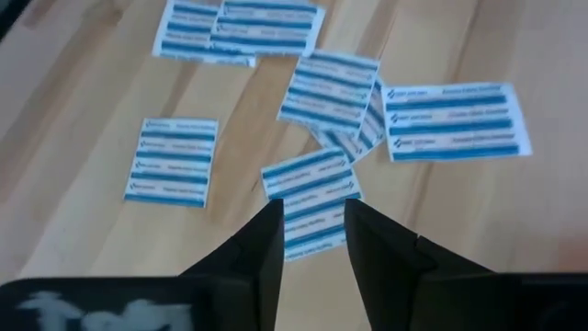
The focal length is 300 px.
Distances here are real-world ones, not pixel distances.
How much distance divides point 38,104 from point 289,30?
21.4cm

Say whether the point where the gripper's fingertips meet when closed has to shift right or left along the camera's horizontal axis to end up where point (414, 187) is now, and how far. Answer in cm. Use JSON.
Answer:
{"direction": "right", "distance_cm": 7.0}

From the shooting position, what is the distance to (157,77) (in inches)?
9.39

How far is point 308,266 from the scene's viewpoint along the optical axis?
187 mm

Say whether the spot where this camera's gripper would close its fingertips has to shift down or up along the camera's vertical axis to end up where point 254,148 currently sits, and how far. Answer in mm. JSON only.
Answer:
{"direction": "up", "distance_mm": 29}

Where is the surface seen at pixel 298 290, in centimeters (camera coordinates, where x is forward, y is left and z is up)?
(18.3, -0.4, -7.8)

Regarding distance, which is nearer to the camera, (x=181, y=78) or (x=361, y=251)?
(x=361, y=251)

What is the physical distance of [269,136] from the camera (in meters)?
0.21

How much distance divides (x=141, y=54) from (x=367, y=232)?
24.5 cm

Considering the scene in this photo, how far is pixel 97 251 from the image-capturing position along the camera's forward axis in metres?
0.20

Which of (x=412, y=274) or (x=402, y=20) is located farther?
(x=402, y=20)

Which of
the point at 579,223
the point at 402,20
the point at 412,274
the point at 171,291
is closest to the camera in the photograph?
the point at 171,291

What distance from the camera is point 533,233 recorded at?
17.8cm

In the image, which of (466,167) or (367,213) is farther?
(466,167)

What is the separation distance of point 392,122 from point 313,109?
56 millimetres

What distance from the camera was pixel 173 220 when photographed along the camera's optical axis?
20.4cm

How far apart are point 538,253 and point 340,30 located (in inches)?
7.84

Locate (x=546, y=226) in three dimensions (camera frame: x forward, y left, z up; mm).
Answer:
(179, -154, -38)

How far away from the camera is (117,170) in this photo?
219 mm

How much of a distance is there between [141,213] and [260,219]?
0.15 metres

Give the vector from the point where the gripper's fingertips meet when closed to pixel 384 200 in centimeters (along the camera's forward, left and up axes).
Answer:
(8.4, -5.0, -0.6)

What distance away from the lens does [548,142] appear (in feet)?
0.63

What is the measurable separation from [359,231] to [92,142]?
8.83 inches

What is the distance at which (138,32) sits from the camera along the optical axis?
254 millimetres

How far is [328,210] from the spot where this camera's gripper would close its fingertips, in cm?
8.8

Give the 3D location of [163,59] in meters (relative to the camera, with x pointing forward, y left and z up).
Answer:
(0.243, 0.103, 0.085)

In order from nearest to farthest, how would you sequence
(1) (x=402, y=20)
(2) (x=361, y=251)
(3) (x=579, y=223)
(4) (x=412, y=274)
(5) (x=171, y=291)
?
(5) (x=171, y=291), (4) (x=412, y=274), (2) (x=361, y=251), (3) (x=579, y=223), (1) (x=402, y=20)
